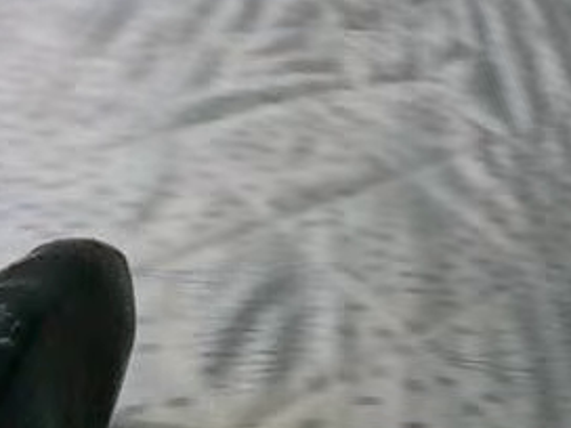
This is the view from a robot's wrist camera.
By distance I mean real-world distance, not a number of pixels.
From pixel (74, 84) to pixel (320, 15) it is 21.1 centimeters.
From the lens, pixel (320, 15) is about 64.2 centimeters away.
The distance of pixel (383, 334) from pixel (534, 76) is about 31.7 centimeters.
The depth offset of pixel (534, 76) relative to pixel (68, 317) is 53.2 centimeters.
The estimated depth of pixel (383, 334) from the camera is 37.3 centimeters.
The range from the camera to pixel (339, 181) is 46.5 centimeters.
The range from the camera to pixel (74, 84) is 51.1 centimeters.
The estimated depth of pixel (452, 263) from the camera is 42.2 centimeters.
